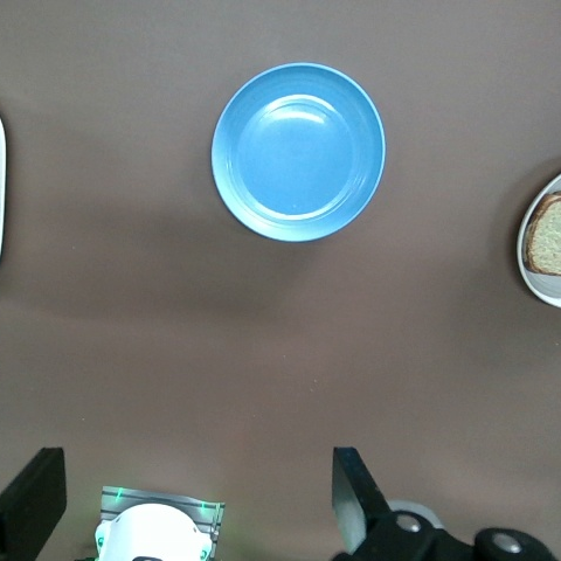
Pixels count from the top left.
To tow the beige plate @ (549, 281) closer to the centre of the photo, which side of it should the rope be tied to, right or left?
Left.
If you counted objects on each side of the photo's vertical midline, which side's count, left or right, would include the beige plate @ (549, 281)?
Right.
